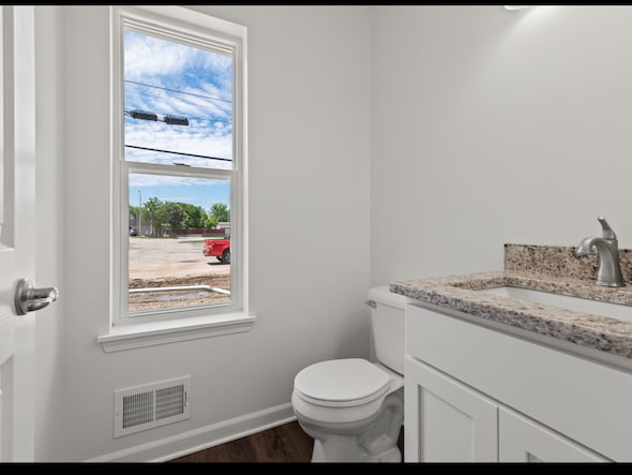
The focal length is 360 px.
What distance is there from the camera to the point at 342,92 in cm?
212

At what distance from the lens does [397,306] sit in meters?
1.66

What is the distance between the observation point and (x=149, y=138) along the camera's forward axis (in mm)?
1784

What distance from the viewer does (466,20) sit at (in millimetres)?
1572

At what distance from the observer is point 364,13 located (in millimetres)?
2179

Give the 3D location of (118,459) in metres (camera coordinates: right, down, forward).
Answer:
(-0.83, 0.93, 1.54)

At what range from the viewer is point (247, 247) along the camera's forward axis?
1.85m

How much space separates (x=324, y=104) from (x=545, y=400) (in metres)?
1.80

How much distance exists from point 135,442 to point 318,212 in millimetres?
1391

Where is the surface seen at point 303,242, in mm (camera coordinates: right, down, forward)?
(-67, 30, 2011)

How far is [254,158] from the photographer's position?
187 centimetres

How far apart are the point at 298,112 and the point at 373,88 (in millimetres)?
539

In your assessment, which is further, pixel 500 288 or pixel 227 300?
pixel 227 300

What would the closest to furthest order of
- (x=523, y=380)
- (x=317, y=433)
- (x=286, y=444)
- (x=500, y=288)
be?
(x=523, y=380), (x=500, y=288), (x=317, y=433), (x=286, y=444)

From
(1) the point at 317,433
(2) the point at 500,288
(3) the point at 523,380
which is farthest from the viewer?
(1) the point at 317,433

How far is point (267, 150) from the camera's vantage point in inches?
74.8

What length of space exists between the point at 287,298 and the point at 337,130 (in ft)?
3.34

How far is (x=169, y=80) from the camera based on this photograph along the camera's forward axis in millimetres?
1831

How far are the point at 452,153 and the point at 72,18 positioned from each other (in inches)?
66.7

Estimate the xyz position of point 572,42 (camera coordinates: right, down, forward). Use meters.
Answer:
(0.87, -0.66, 1.19)

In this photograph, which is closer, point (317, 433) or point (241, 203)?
point (317, 433)

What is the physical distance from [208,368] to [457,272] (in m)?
1.27

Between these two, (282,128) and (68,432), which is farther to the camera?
(282,128)
